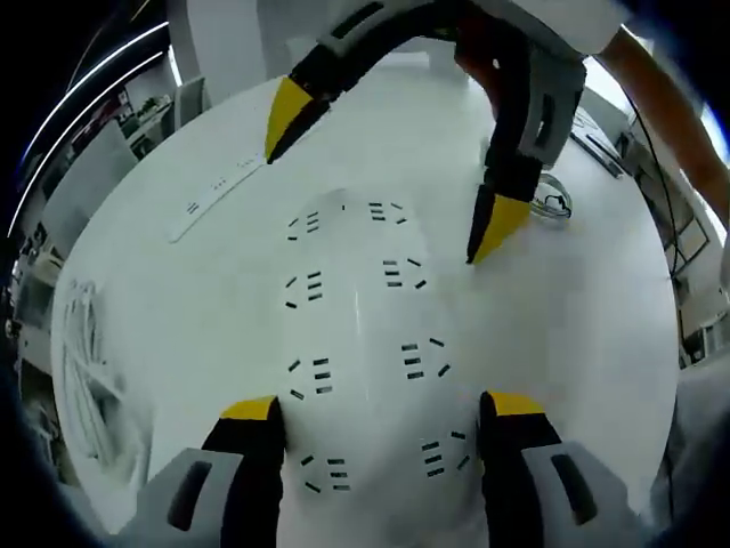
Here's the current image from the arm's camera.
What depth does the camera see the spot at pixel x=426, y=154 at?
About 229 millimeters

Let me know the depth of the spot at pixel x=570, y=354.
About 124 millimeters

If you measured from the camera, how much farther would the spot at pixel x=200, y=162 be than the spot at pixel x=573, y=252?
About 96 millimeters

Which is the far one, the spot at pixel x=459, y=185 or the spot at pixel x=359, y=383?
The spot at pixel x=459, y=185

